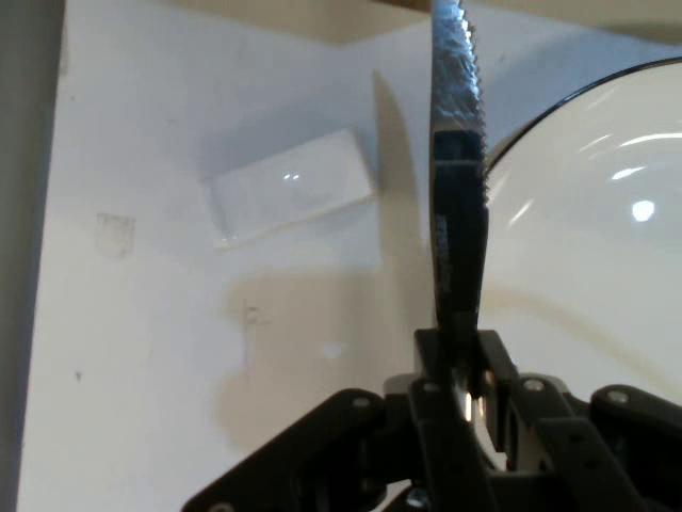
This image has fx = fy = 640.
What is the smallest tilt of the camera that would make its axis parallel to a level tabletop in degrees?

79

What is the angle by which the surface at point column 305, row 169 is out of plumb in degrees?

87

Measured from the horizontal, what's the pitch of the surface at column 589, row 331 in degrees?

2

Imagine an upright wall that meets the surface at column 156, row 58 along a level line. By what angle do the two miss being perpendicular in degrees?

0

